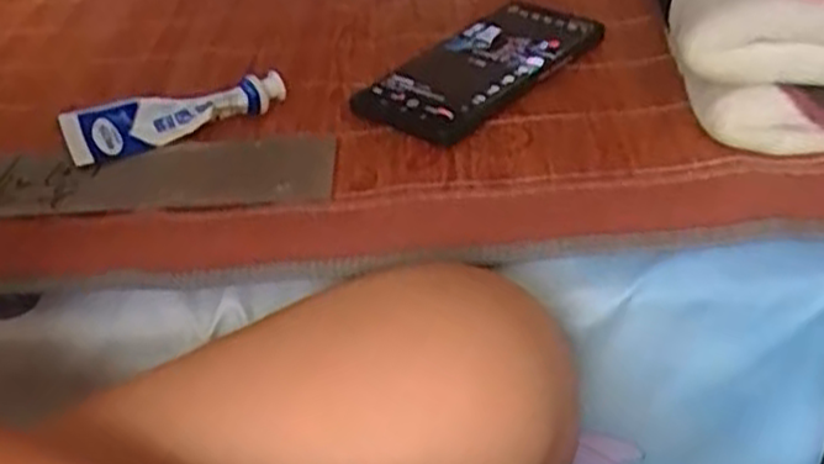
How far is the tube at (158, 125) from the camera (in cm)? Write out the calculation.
Edges: (64, 142), (287, 91)
True size: about 13.3 cm
Size in the image = sqrt((287 - 64)^2 + (142 - 91)^2) = 229 px
Focal length: about 880 px
Depth = focal length * true size / size in the image = 880 * 13.3 / 229 = 51.1 cm
